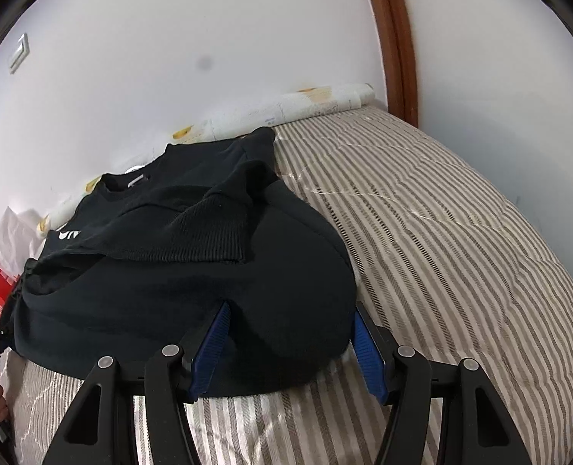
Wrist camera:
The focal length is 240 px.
foreground pick, the surface at 350,59 vs the surface at 381,302 = surface at 381,302
striped mattress in frame = yes
measured depth of the surface at 138,99 (mm) = 339
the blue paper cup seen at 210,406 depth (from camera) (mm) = not in the image
